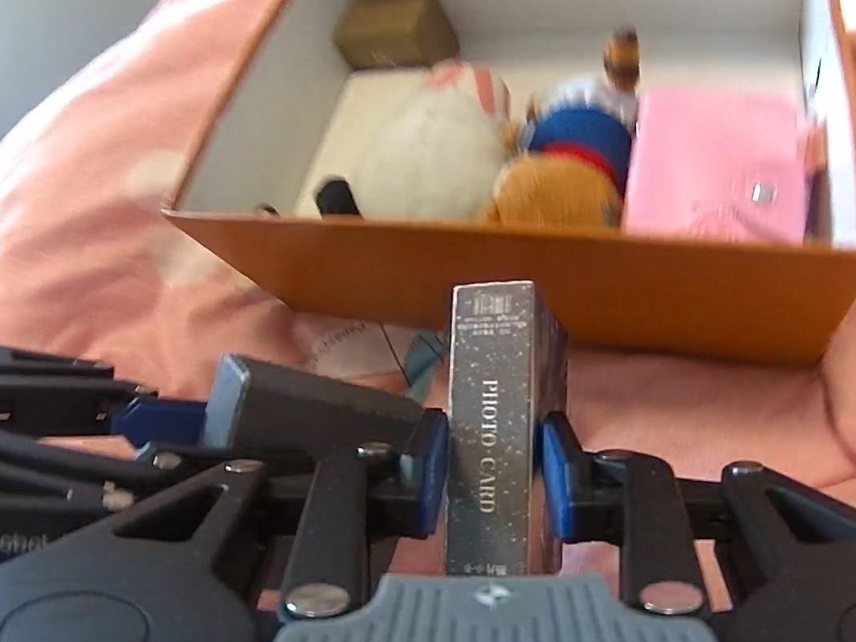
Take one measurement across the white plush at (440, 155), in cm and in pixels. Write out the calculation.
Physical size ~ 7.1 cm
Edge pixels: (365, 154), (508, 156)
Size in the image = sqrt((508 - 365)**2 + (156 - 154)**2) = 143 px
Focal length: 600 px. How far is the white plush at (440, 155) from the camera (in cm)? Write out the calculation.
Distance from the camera = focal length * physical size / size in the image = 600 * 7.1 / 143 = 29.8 cm
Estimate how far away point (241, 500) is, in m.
0.078
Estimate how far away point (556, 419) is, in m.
0.128
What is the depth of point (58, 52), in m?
1.082
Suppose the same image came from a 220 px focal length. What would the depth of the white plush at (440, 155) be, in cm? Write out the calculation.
Distance from the camera = focal length * physical size / size in the image = 220 * 7.1 / 143 = 10.9 cm
